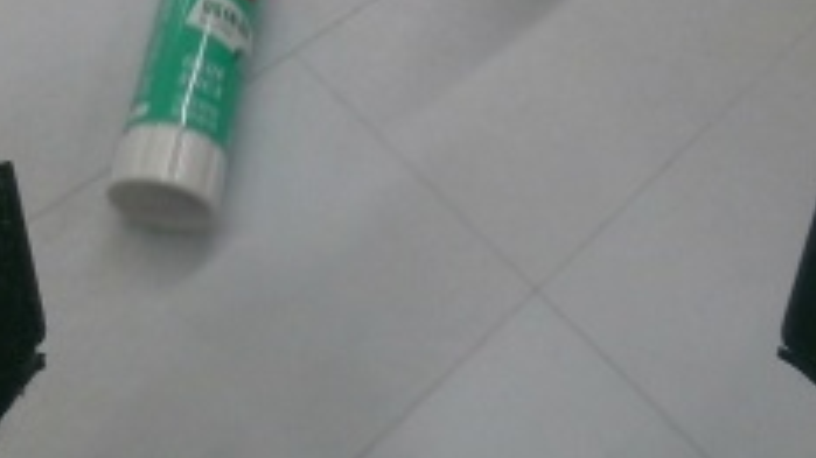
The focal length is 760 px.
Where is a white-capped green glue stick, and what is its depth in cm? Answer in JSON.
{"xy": [166, 183], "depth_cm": 16.4}
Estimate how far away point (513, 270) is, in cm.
19.1
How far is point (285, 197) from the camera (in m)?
0.191
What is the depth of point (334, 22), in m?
0.215
